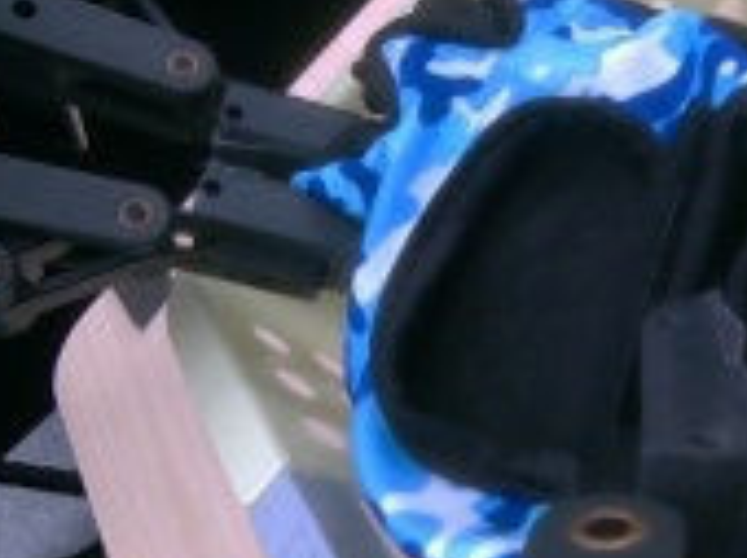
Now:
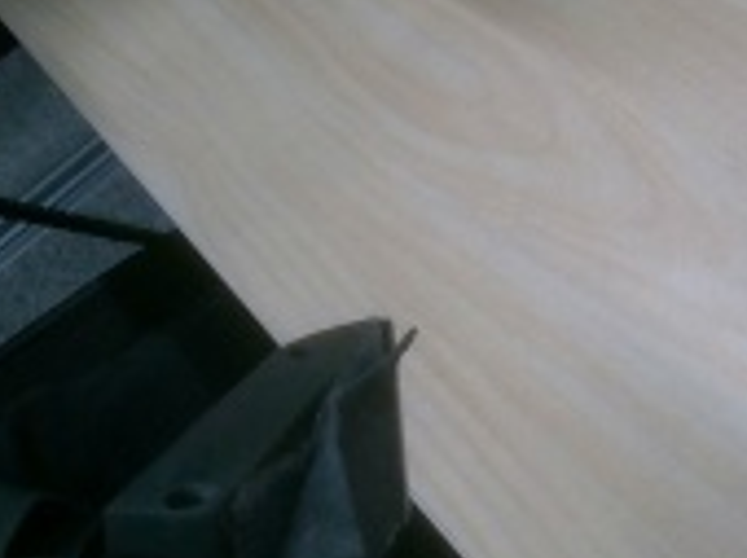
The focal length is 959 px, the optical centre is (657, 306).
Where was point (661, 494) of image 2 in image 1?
out of view
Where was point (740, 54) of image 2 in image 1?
out of view
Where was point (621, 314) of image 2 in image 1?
out of view
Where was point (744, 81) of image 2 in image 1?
out of view
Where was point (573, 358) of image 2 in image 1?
out of view
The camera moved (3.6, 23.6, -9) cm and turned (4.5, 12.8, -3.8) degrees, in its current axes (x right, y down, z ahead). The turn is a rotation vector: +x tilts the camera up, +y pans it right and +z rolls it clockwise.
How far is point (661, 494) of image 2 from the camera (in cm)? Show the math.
Match in image 1: out of view, so can't triangulate
Depth by eye ≈ 14.5 cm
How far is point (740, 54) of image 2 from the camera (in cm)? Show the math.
Match in image 1: out of view, so can't triangulate
Depth by eye ≈ 18.7 cm
